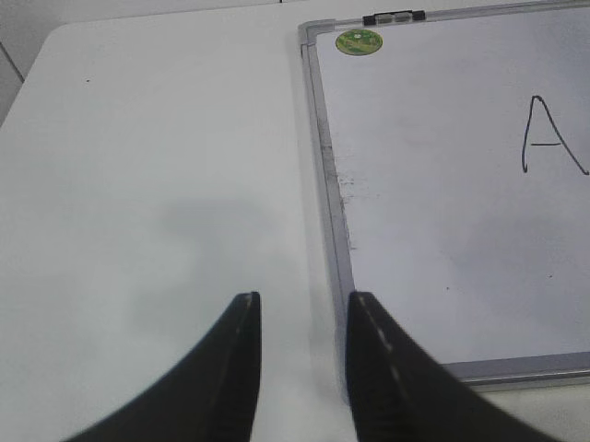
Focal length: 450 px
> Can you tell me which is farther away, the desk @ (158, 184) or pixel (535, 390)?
the desk @ (158, 184)
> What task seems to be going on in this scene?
The gripper seems to be working at a whiteboard, perhaps to write on it or wipe it.
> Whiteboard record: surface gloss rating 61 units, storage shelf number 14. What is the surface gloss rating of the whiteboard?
The whiteboard's surface gloss rating is 61 units.
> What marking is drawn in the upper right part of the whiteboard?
A black letter A
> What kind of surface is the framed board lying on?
It is lying on a plain, pale white tabletop.
